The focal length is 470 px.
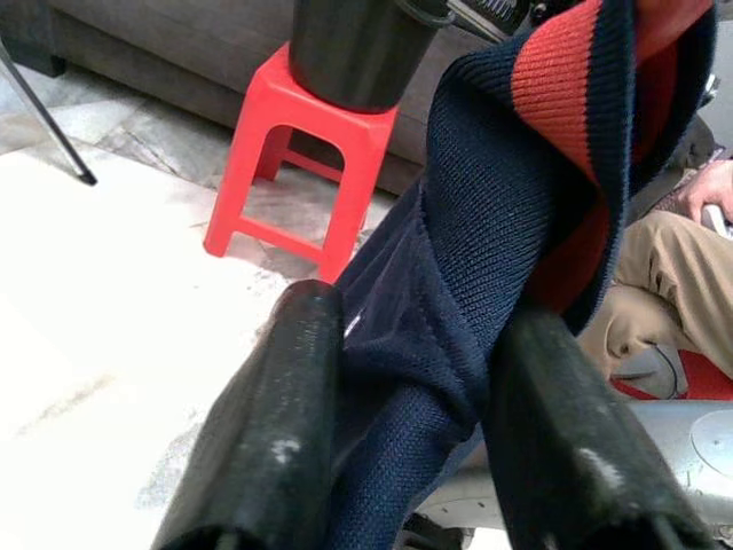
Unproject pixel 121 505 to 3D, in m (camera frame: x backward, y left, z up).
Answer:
(-0.690, 0.375, -0.348)

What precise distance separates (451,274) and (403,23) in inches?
30.10

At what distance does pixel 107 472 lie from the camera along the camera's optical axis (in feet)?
2.33

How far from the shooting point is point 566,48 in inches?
2.44

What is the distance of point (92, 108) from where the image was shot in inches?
48.51

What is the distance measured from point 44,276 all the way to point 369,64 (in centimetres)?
73.0

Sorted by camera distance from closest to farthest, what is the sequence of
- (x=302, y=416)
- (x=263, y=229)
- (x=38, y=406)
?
(x=302, y=416)
(x=38, y=406)
(x=263, y=229)

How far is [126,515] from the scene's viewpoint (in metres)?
0.69

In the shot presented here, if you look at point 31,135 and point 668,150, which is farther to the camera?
point 31,135

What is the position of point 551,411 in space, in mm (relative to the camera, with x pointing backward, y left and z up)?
(-60, -24, -18)

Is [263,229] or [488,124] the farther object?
[263,229]

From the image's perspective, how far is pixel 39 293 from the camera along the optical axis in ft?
2.81

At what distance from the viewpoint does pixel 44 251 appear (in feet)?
3.00

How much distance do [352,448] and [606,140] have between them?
5.9cm

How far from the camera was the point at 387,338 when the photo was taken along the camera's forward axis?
0.08m

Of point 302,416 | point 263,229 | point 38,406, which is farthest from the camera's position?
point 263,229

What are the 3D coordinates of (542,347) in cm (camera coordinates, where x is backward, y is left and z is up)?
(-6.7, -2.5, -1.1)

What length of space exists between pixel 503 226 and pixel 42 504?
83.8cm

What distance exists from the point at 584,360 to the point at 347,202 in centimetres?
89.3

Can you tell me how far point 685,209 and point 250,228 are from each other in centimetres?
90.9

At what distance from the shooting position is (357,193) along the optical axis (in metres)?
0.93

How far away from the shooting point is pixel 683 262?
735 millimetres
